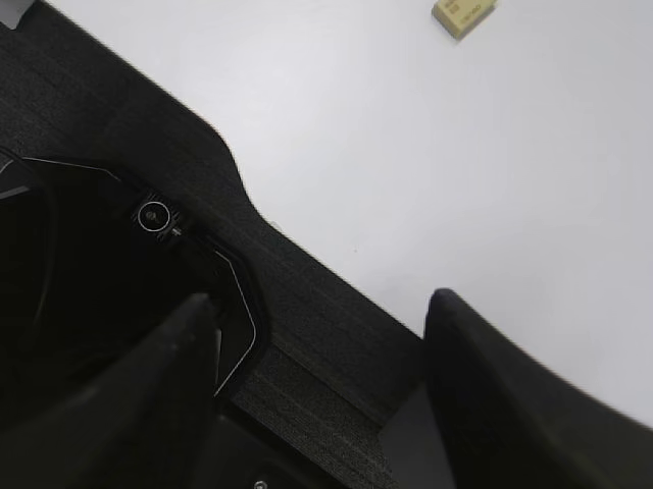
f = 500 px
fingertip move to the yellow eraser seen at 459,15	8 cm to the right, 6 cm up, 20 cm forward
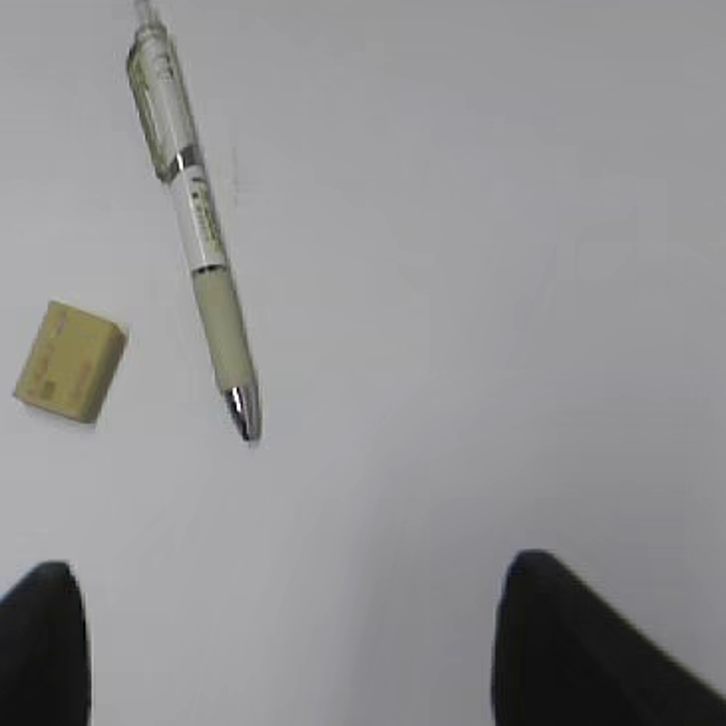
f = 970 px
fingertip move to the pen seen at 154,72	4 cm to the left, 5 cm up, 23 cm forward
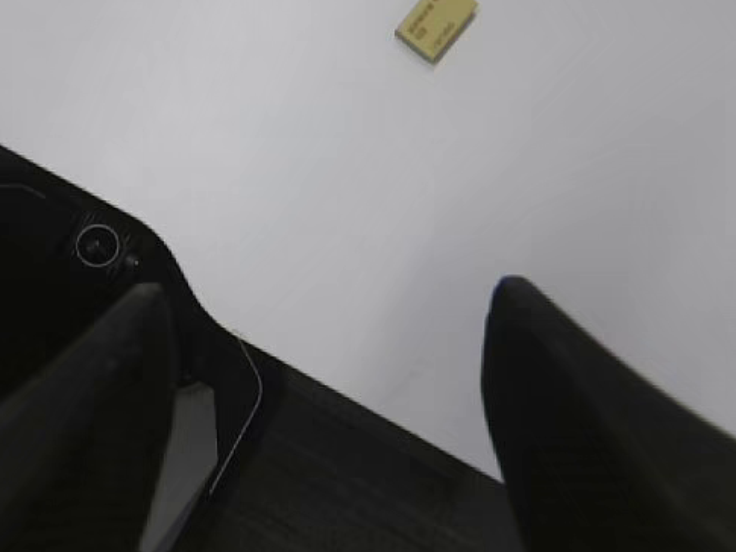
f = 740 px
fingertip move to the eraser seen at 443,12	5 cm to the right, 1 cm up, 22 cm forward
